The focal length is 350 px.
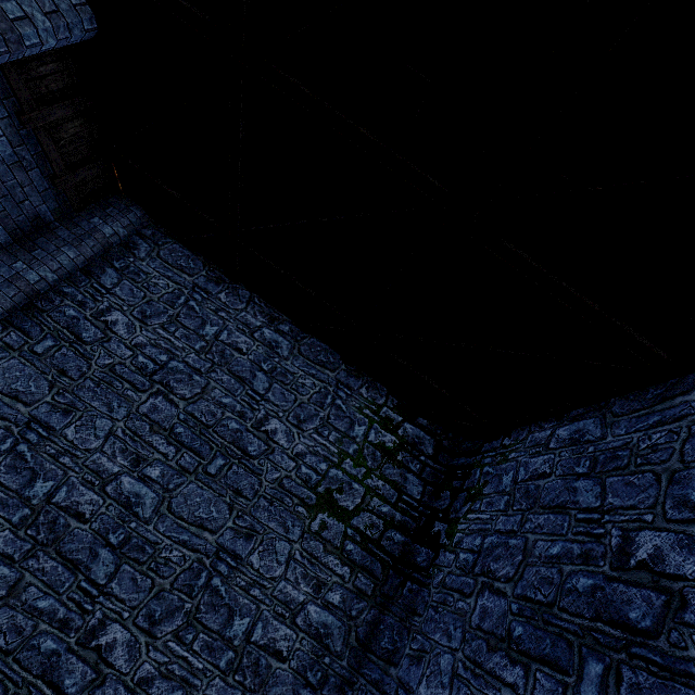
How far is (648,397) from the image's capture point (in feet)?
12.8

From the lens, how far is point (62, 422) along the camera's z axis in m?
5.46

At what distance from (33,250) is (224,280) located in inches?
126

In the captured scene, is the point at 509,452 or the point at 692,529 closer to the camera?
the point at 692,529

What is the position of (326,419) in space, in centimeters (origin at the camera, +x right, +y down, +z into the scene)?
(-41, 140, 673)

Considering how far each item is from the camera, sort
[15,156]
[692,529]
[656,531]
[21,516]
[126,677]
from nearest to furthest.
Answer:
[692,529]
[656,531]
[126,677]
[21,516]
[15,156]

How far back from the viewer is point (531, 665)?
3172 millimetres

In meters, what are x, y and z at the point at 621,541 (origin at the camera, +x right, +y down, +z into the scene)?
(2.50, 1.77, 3.17)

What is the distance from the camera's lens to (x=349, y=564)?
5805 mm

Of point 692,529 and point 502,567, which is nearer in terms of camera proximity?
point 692,529

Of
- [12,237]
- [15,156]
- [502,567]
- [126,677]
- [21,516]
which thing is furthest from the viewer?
[12,237]

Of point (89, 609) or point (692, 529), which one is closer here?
point (692, 529)

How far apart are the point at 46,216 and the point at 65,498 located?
16.1 ft

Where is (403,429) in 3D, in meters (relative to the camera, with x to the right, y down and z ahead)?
(1.14, 1.68, 7.11)

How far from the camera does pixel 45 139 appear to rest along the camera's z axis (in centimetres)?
539

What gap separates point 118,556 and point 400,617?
4.23m

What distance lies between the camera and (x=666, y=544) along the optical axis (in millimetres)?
2838

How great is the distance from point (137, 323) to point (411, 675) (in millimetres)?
6897

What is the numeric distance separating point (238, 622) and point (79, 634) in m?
2.00

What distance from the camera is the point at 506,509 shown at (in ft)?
15.7

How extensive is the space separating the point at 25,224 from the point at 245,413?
5.02 m

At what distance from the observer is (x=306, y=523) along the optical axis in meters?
5.87

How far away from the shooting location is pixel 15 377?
5539 millimetres
